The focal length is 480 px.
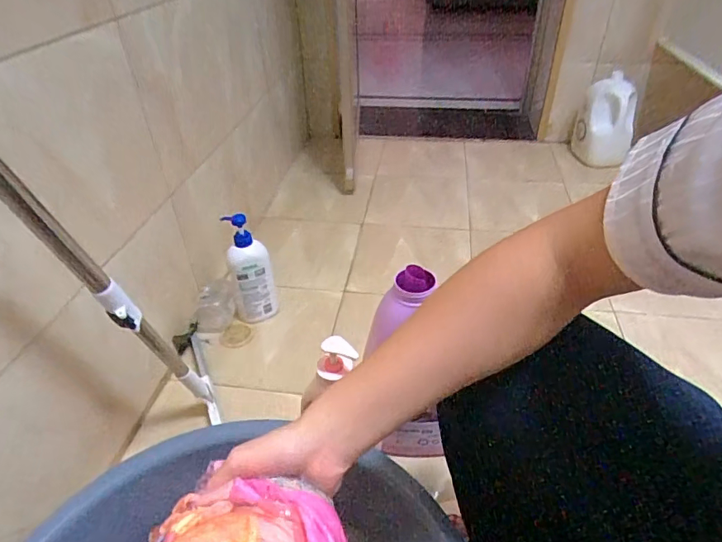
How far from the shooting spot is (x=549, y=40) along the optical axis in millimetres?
1595

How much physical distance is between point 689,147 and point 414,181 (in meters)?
1.28

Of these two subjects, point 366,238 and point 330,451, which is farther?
point 366,238

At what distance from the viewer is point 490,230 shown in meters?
1.33

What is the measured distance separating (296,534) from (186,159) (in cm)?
85.4

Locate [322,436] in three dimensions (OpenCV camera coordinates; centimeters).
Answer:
(-2.9, 12.3, 35.3)

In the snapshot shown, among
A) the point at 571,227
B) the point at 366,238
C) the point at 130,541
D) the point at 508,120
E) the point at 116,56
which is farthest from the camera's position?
the point at 508,120

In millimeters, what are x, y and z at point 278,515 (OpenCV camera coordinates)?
(-58, 172, 333)

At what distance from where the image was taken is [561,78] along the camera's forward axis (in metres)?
1.51

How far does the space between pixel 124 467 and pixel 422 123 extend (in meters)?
1.82

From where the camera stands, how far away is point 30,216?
0.46 meters

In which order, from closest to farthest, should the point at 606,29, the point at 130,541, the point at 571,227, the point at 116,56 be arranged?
1. the point at 571,227
2. the point at 130,541
3. the point at 116,56
4. the point at 606,29

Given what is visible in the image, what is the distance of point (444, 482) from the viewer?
0.78 metres

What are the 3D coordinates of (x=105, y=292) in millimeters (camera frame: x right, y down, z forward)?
(-299, 25, 555)

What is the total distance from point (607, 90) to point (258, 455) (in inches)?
59.50

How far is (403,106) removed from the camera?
6.550 feet

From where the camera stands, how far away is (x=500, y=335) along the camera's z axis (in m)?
0.34

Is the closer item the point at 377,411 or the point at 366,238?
the point at 377,411

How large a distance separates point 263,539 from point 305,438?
7.3 centimetres

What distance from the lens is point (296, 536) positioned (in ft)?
1.06

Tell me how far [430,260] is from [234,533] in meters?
0.99

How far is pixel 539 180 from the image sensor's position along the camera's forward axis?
56.74 inches

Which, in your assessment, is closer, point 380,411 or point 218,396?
point 380,411
